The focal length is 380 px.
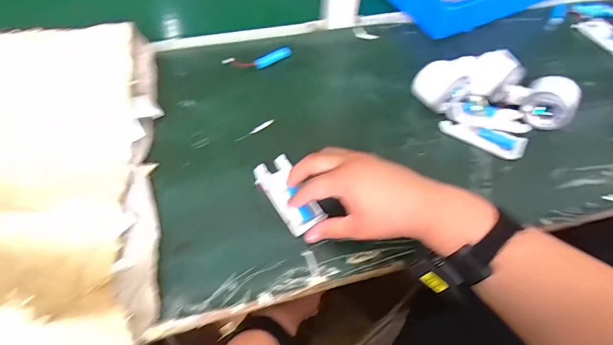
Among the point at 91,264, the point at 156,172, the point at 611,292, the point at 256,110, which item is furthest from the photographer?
the point at 256,110

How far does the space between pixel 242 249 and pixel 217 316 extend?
0.08 meters

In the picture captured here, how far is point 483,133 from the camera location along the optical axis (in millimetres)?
523

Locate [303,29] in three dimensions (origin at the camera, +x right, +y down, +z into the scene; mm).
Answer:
(-5, -239, 644)

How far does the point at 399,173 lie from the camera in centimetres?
38.0

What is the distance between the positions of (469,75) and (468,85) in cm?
1.7

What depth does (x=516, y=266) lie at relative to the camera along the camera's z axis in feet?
1.22

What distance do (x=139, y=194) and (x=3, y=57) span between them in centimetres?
27.4

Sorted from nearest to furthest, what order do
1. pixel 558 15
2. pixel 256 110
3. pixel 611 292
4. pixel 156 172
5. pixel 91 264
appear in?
pixel 611 292 → pixel 91 264 → pixel 156 172 → pixel 256 110 → pixel 558 15

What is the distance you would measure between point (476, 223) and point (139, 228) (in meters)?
0.35

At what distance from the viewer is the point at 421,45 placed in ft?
2.09

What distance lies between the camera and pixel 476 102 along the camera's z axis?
1.741 ft

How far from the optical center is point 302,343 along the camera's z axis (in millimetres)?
1012

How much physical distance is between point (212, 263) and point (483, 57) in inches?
18.13

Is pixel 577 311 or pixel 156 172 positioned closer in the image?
pixel 577 311

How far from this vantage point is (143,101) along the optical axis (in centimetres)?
52.3

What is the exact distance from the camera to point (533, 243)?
0.37 meters

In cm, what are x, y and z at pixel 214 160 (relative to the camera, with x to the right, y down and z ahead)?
(-12.1, -1.6, 50.5)

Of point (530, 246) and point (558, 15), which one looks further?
point (558, 15)

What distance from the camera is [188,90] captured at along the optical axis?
0.55 metres

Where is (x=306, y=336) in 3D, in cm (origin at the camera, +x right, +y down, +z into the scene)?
(-0.1, 43.3, 101.8)

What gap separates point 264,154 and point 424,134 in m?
0.23

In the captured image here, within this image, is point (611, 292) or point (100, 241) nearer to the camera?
point (611, 292)
